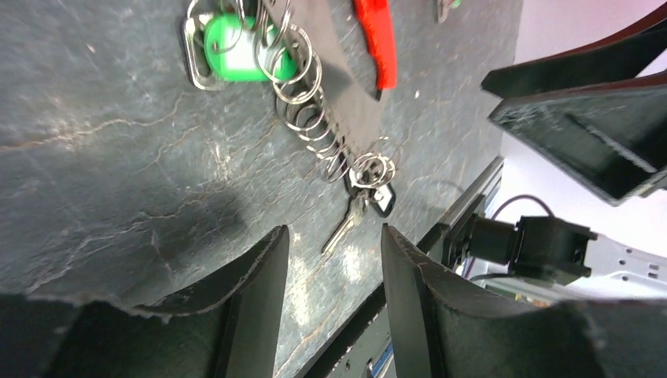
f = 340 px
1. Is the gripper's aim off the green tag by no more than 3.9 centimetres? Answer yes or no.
No.
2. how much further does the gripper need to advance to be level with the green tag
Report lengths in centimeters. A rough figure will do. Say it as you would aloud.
Three centimetres.
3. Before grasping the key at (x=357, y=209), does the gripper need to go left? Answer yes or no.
No.
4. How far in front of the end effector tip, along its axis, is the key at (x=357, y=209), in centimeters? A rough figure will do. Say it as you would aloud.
Five centimetres.
